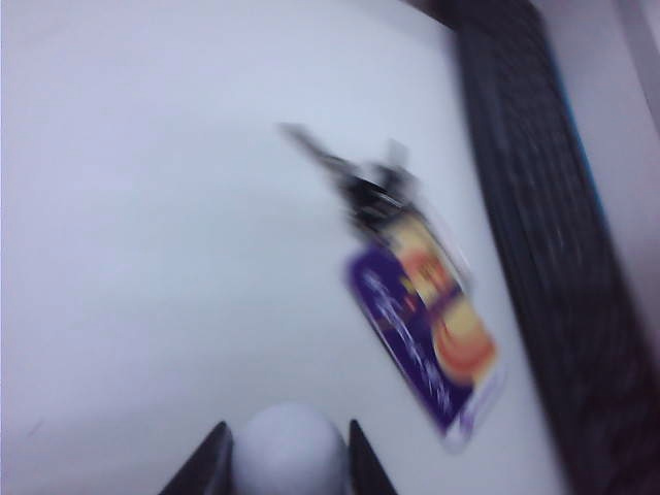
Quick one: the point at (269, 459) or the point at (466, 277), which is farther out from the camera?

the point at (466, 277)

I want to know how far the point at (385, 135) is from the camera. Measure in mm.

281 mm

What's the camera's distance to the point at (592, 33)? Measure in mm.

421 mm

distance from camera to the point at (420, 198)? Measure in mm.

278 mm

Distance of the point at (622, 207) from the lens? Measure in mm.

381 mm

What's the camera depth reading for the point at (631, 223)? Measure in mm.

374 mm

How far from the point at (269, 459) is the point at (466, 277)? Measure in mm.

205 mm

